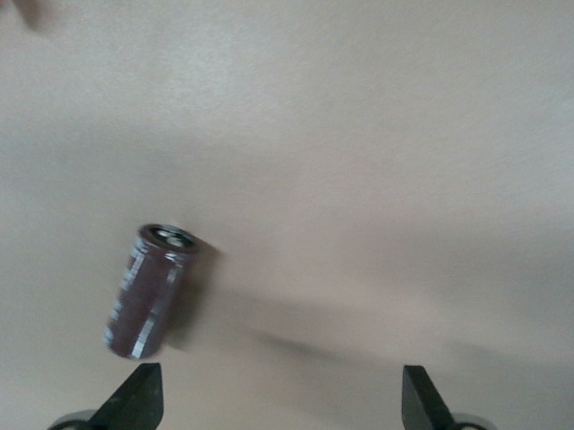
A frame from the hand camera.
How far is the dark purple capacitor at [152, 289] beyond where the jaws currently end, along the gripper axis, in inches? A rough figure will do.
1 inch
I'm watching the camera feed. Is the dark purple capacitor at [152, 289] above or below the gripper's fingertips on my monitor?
Above
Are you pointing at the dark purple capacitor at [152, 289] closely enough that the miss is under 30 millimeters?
Nope
